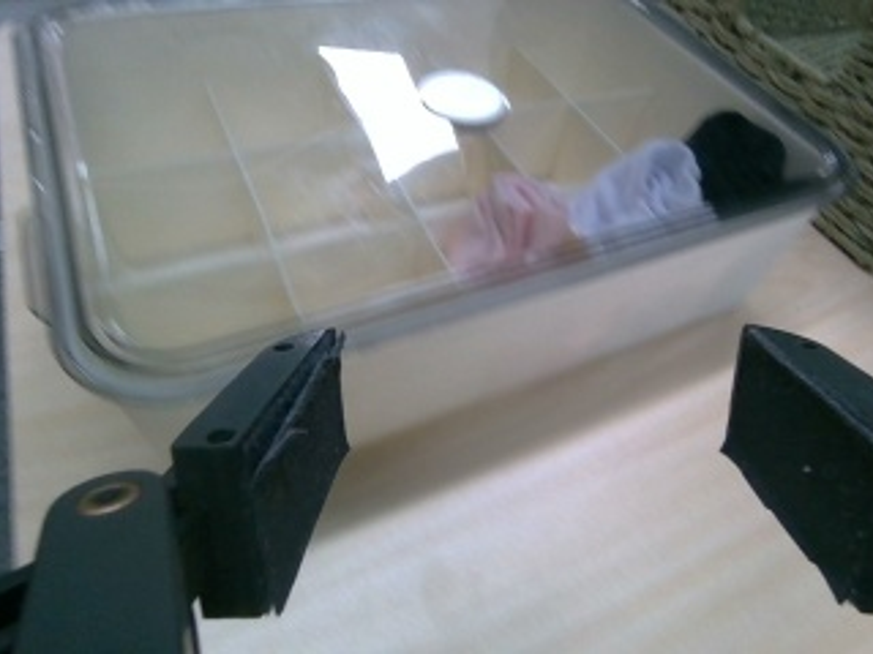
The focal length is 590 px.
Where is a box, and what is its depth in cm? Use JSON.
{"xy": [257, 189], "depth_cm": 26.2}
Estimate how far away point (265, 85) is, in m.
0.29
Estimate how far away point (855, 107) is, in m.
0.32
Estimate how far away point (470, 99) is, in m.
0.24
